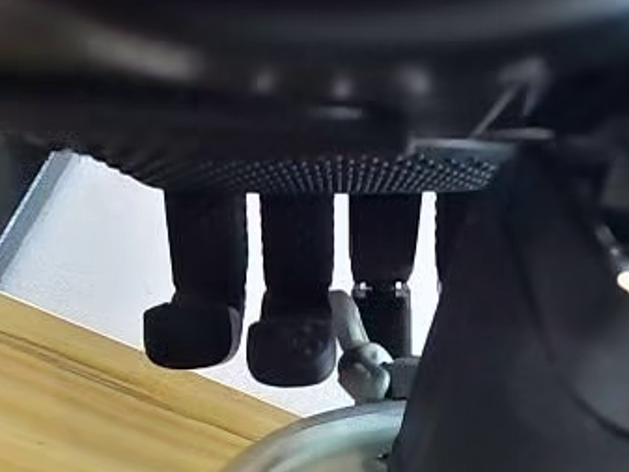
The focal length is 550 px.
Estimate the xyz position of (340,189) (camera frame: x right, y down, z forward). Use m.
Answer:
(0.004, -0.007, 0.087)

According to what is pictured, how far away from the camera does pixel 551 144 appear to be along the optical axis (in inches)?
2.03

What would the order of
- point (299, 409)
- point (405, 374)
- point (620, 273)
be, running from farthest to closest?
point (299, 409)
point (405, 374)
point (620, 273)

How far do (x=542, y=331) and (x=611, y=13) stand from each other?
2.7 cm

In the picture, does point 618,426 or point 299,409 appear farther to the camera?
point 299,409

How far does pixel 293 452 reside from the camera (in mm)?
113

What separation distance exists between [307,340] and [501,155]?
75mm

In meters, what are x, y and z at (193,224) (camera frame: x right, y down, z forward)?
(-0.026, -0.002, 0.121)

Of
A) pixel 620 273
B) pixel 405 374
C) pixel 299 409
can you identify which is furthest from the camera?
pixel 299 409

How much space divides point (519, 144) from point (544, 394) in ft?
0.08

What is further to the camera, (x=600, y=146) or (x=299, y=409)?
(x=299, y=409)

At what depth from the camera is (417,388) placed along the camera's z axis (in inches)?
2.50

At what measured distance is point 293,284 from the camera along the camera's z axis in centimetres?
12.4

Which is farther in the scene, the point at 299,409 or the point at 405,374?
the point at 299,409

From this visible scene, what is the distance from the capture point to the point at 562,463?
0.05m

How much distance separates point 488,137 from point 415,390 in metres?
0.03

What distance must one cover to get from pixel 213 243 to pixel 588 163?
0.289 ft

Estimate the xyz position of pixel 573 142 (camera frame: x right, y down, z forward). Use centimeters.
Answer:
(2.4, -0.8, 5.0)

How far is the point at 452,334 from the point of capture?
5.8 centimetres

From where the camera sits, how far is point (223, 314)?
13.0 centimetres

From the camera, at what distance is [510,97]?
0.170 feet

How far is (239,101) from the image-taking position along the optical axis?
0.05 meters
